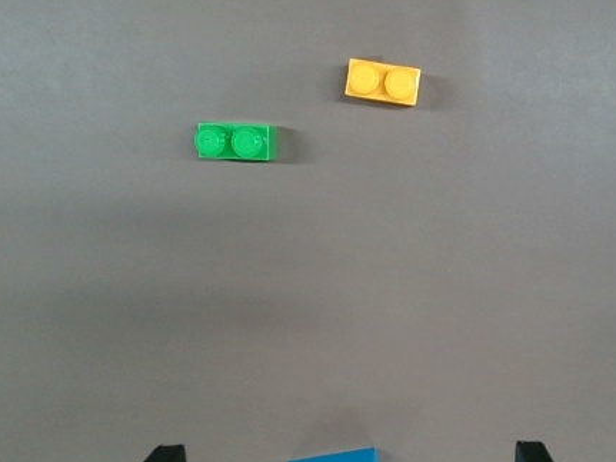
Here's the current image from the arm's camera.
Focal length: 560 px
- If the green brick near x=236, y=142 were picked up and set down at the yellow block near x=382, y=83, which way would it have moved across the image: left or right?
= right
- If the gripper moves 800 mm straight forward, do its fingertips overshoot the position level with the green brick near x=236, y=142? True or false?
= true
